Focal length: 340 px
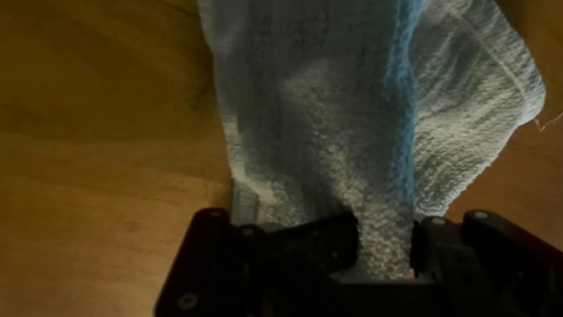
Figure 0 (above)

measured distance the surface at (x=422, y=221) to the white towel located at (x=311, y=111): 5.8 centimeters
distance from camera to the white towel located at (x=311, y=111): 12.6 centimeters
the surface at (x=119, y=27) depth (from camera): 13.8 centimeters
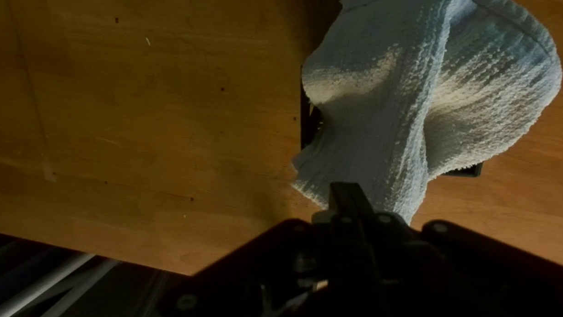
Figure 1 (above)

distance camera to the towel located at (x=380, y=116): 21.3 centimeters
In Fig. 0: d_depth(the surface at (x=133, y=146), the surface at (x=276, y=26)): 3.2 centimeters
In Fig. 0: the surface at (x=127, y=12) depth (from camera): 13.6 centimeters
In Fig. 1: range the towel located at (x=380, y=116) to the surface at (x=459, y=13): 7.8 centimeters
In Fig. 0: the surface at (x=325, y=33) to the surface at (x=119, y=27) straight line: 8.4 centimeters
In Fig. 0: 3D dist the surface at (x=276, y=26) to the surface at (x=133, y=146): 8.8 centimeters
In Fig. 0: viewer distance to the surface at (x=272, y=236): 11.5 centimeters
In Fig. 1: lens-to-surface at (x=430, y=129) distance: 23.5 centimeters
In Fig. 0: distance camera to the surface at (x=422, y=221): 12.5 centimeters
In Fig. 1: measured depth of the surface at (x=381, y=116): 21.2 centimeters
